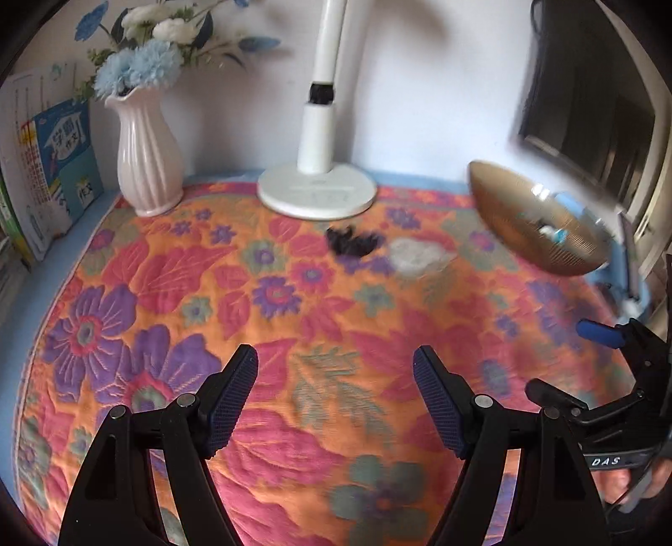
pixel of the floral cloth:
(294, 319)
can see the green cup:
No
